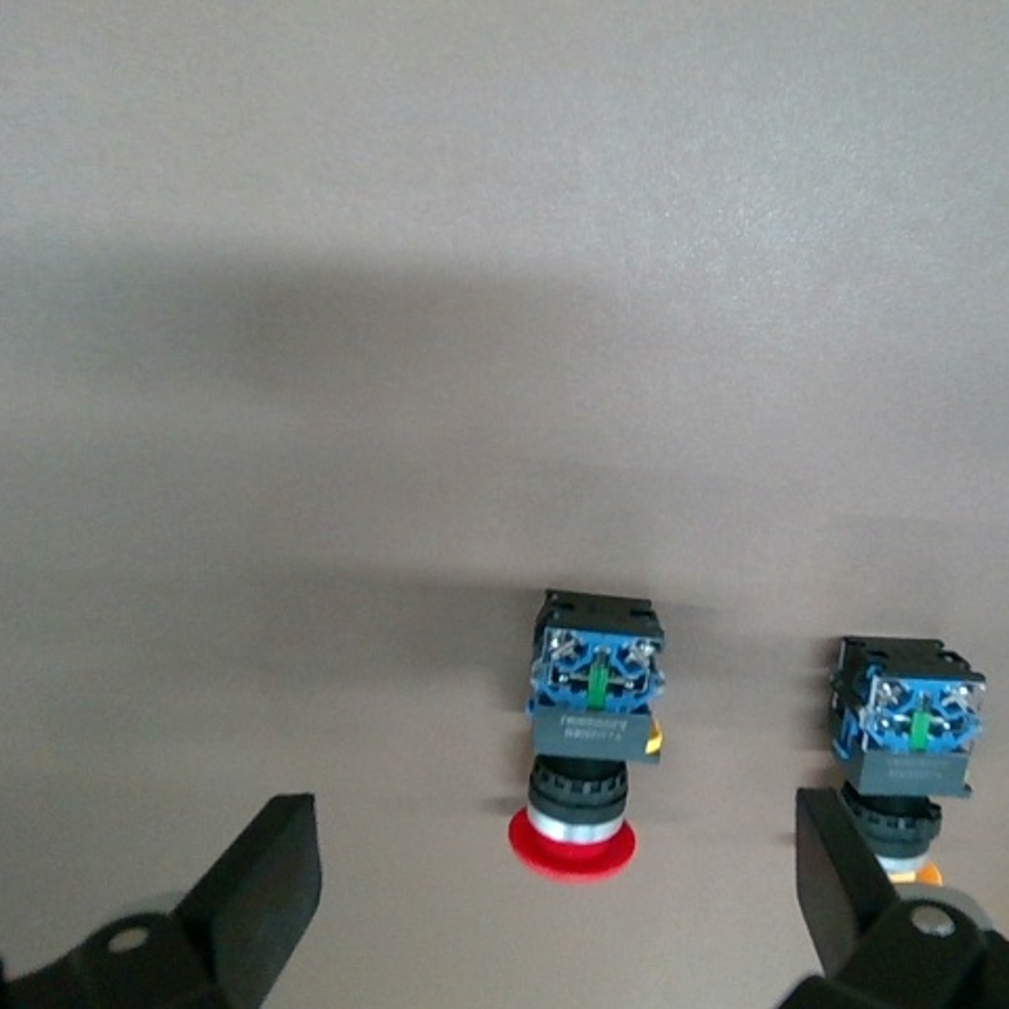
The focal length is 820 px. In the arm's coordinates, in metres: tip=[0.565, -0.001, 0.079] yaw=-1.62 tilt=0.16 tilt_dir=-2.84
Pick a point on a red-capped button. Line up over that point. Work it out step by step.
Red-capped button: pixel (587, 764)
Where the gripper would land: (555, 675)
Offset right in the image ≈ 0.007 m
Offset up in the image ≈ -0.030 m
Image right, in the arm's axes = (cos(yaw), sin(yaw)) = (cos(-1.62), sin(-1.62)) = (-0.049, -0.999)
Image up, in the arm's axes = (-sin(yaw), cos(yaw)) = (0.999, -0.049)
Move = offset right · image right + offset up · image up = 0.007 · (-0.049, -0.999) + (-0.030) · (0.999, -0.049) = (-0.030, -0.006) m
Target = tip + move = (0.565, -0.001) + (-0.030, -0.006) = (0.535, -0.007) m
Distance to move = √((-0.030)² + (-0.006)²) = 0.031 m
Lined up already (within 0.02 m)? 0.031 ≥ 0.02, so no
